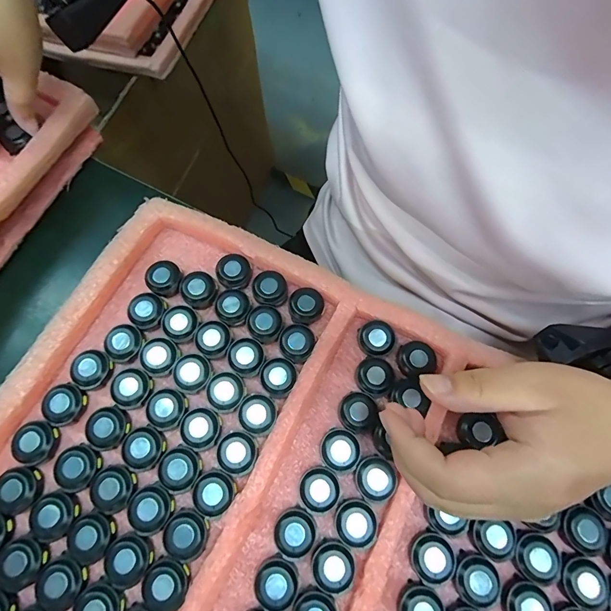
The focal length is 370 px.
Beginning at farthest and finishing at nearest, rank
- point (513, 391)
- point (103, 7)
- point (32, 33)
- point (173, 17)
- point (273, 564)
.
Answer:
point (173, 17) → point (103, 7) → point (32, 33) → point (273, 564) → point (513, 391)

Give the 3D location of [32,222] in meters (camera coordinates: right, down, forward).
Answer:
(-0.253, -0.077, 0.342)

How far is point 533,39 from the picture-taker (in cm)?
16.2

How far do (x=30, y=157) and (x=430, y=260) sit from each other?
34.9 cm

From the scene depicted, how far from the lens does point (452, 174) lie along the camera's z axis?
212 millimetres

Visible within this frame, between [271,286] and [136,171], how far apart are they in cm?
43.7

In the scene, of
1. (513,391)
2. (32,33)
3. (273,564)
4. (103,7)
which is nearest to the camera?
(513,391)

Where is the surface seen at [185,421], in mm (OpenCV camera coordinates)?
(-89, 86, 274)

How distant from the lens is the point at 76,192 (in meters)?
0.36

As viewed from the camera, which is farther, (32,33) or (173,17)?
(173,17)

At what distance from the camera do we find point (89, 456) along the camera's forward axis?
26.6cm

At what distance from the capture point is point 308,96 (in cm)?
150.6

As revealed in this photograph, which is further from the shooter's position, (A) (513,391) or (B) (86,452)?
(B) (86,452)

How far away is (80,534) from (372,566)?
0.647 ft

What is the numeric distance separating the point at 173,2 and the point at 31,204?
389 mm

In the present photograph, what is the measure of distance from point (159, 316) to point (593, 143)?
0.971 feet

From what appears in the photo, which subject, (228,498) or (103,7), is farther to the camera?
(103,7)

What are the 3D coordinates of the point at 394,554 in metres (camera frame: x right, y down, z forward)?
(0.061, 0.170, 0.251)

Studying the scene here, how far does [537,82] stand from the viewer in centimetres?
17.0

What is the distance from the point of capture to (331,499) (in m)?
0.26

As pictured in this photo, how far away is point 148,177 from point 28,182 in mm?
340

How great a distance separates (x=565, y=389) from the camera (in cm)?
17.1

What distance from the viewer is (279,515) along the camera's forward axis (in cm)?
26.5
